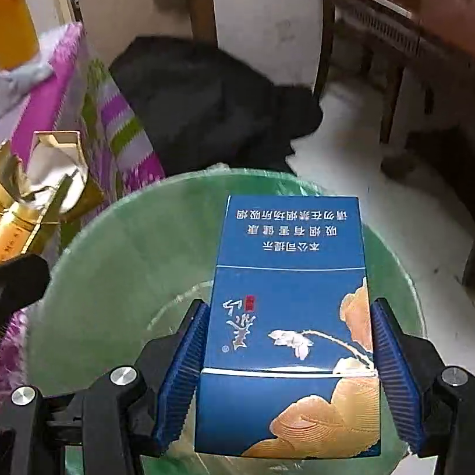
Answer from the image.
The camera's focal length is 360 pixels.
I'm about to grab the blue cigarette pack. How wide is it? 5.2 centimetres
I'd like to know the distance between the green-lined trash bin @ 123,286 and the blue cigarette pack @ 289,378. 21.6 centimetres
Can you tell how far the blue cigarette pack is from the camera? 9.9 centimetres
